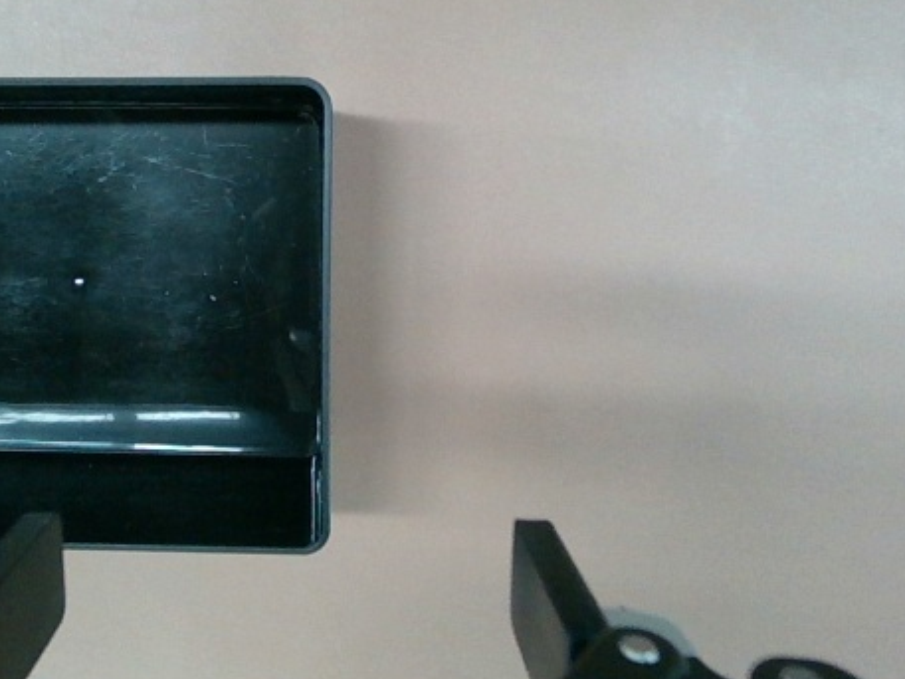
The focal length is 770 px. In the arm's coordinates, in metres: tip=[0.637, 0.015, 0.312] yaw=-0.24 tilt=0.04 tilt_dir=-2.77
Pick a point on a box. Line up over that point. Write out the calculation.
Box: pixel (4, 297)
Going straight down, the gripper lands at: (338, 286)
Gap right in the picture ≈ -0.212 m
Gap up in the picture ≈ -0.005 m
Picture right, in the arm's axes = (cos(yaw), sin(yaw)) = (cos(-0.24), sin(-0.24)) = (0.971, -0.238)
Picture up, in the arm's axes = (-sin(yaw), cos(yaw)) = (0.238, 0.971)
Move = gap right × picture right + gap up × picture up = -0.212 × (0.971, -0.238) + (-0.005) × (0.238, 0.971) = (-0.207, 0.046) m
Goal = tip + move = (0.637, 0.015) + (-0.207, 0.046) = (0.430, 0.061) m
Distance to move = √((-0.207)² + 0.046²) = 0.212 m
Already lined up (within 0.02 m)? 0.212 ≥ 0.02, so no
